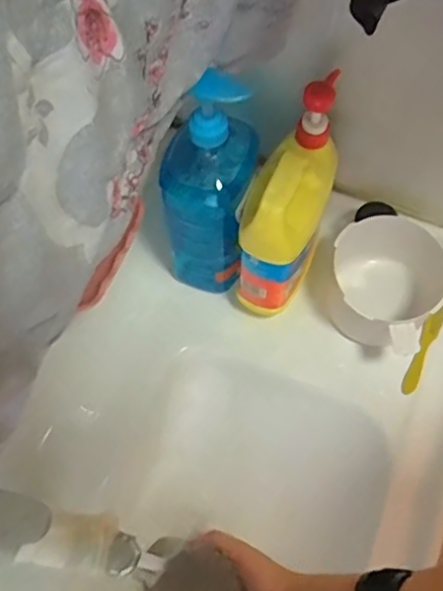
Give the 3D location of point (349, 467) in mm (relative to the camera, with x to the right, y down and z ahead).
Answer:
(150, 201, 685)

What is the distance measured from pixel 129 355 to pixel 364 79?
411mm

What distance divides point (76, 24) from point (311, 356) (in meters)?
0.482

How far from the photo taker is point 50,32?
293 mm

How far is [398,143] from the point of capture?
29.31 inches

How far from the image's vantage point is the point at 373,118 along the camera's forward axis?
0.722 meters

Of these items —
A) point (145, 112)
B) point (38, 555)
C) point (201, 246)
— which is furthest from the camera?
point (201, 246)

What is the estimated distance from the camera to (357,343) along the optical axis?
0.706 meters

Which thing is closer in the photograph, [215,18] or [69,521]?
[215,18]

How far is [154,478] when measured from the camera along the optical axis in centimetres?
69.5

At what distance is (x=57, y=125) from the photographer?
323mm

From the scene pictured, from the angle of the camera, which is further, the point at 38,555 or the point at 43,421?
the point at 43,421

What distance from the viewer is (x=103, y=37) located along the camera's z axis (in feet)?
1.102

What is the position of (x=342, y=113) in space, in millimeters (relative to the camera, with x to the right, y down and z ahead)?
(147, -220, 727)

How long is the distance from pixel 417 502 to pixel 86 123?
1.826 ft

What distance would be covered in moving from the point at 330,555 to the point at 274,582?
185 mm

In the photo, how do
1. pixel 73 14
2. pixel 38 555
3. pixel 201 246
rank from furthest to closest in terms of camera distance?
pixel 201 246, pixel 38 555, pixel 73 14

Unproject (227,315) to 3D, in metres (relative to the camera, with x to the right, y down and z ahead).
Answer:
(0.007, 0.025, 0.719)

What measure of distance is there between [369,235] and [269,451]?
277 mm

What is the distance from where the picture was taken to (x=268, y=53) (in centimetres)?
54.4

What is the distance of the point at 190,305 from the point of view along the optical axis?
71.9 centimetres

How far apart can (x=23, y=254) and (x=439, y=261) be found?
0.499 metres
